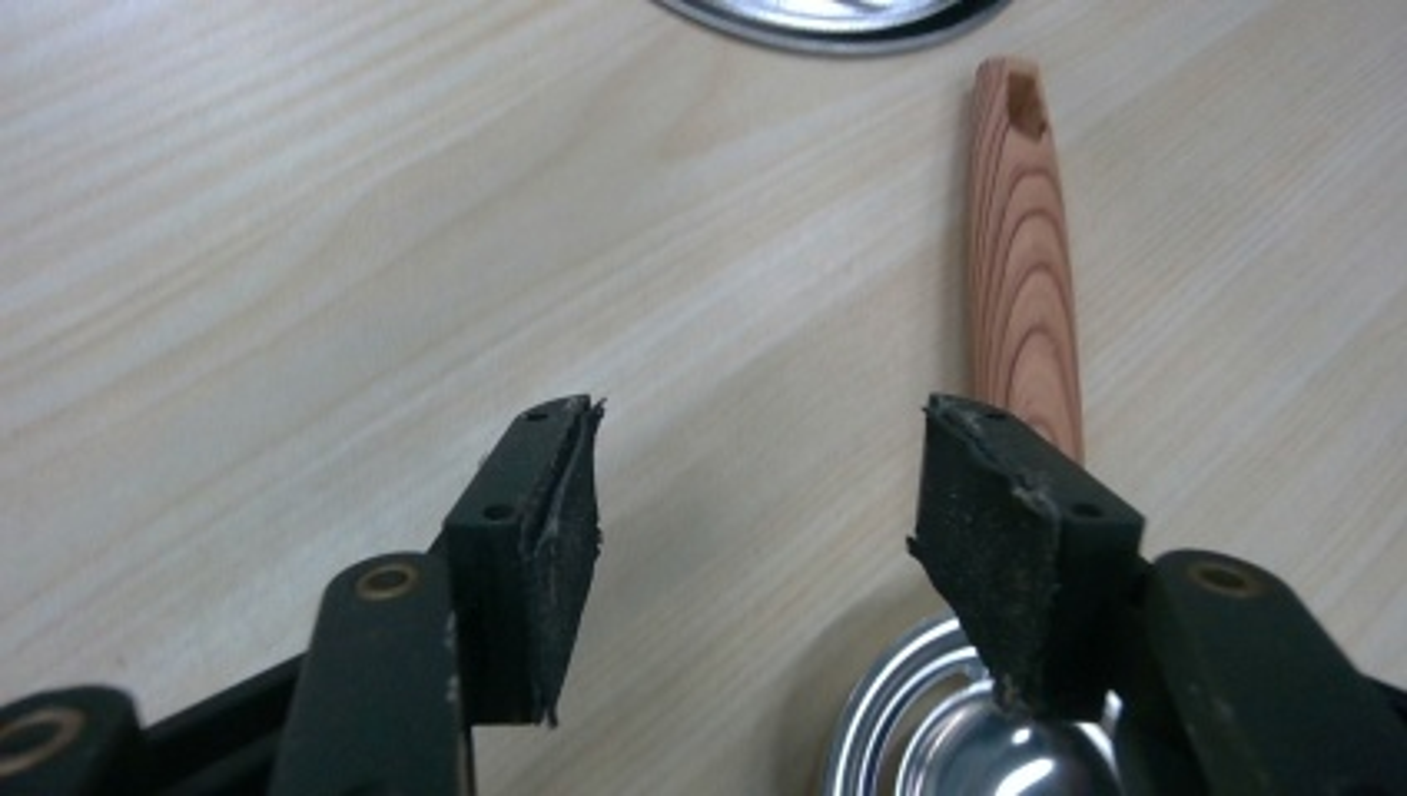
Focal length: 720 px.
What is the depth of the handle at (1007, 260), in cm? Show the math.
Physical size ≈ 2.0 cm
Endpoints: (969, 263), (1065, 256)
Size in the image = √((1065 - 969)² + (263 - 256)²) = 96 px
Depth = focal length × physical size / size in the image = 720 × 2.0 / 96 = 15.0 cm
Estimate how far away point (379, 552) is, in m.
0.13
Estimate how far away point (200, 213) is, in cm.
14.4
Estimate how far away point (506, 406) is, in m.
0.14
